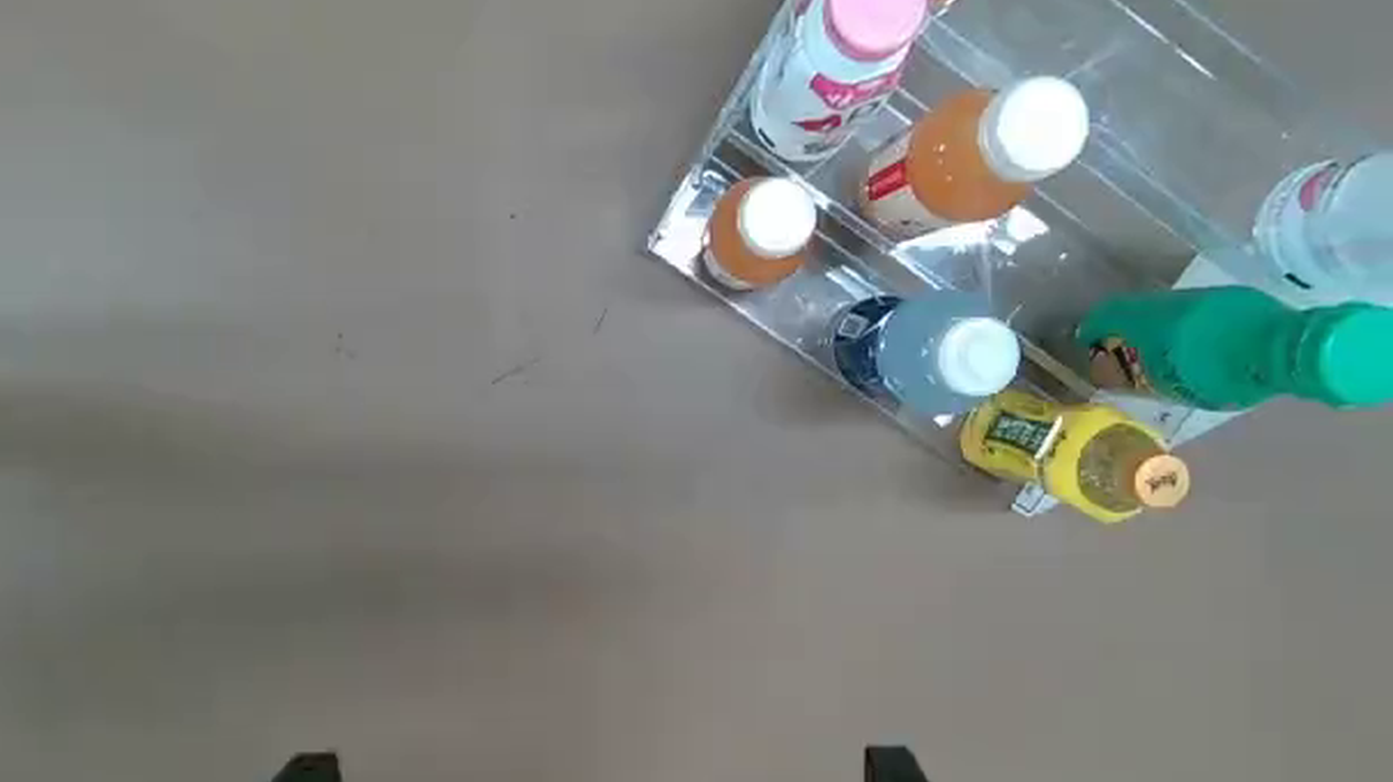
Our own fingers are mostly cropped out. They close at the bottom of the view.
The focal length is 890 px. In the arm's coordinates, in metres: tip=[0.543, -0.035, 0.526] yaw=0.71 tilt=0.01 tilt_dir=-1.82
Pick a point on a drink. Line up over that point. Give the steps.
Drink: at (966, 164)
Going straight down, the gripper lands at: (655, 433)
Offset right in the picture ≈ 0.144 m
Offset up in the picture ≈ 0.146 m
Picture right, in the arm's axes = (cos(yaw), sin(yaw)) = (cos(0.71), sin(0.71)) = (0.758, 0.652)
Picture up, in the arm's axes = (-sin(yaw), cos(yaw)) = (-0.652, 0.758)
Move = offset right × picture right + offset up × picture up = 0.144 × (0.758, 0.652) + 0.146 × (-0.652, 0.758) = (0.014, 0.205) m
New position = tip + move = (0.543, -0.035) + (0.014, 0.205) = (0.557, 0.170) m
Distance to move = √(0.014² + 0.205²) = 0.205 m
Already lined up (within 0.02 m)? 0.205 ≥ 0.02, so no
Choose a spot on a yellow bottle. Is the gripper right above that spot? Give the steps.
Yellow bottle: at (1104, 463)
Going straight down, the gripper lands at: (655, 433)
Offset right in the picture ≈ 0.249 m
Offset up in the picture ≈ 0.001 m
Picture right, in the arm's axes = (cos(yaw), sin(yaw)) = (cos(0.71), sin(0.71)) = (0.758, 0.652)
Picture up, in the arm's axes = (-sin(yaw), cos(yaw)) = (-0.652, 0.758)
Move = offset right × picture right + offset up × picture up = 0.249 × (0.758, 0.652) + 0.001 × (-0.652, 0.758) = (0.188, 0.163) m
New position = tip + move = (0.543, -0.035) + (0.188, 0.163) = (0.731, 0.128) m
Distance to move = √(0.188² + 0.163²) = 0.249 m
Lined up (within 0.02 m)? 0.249 ≥ 0.02, so no
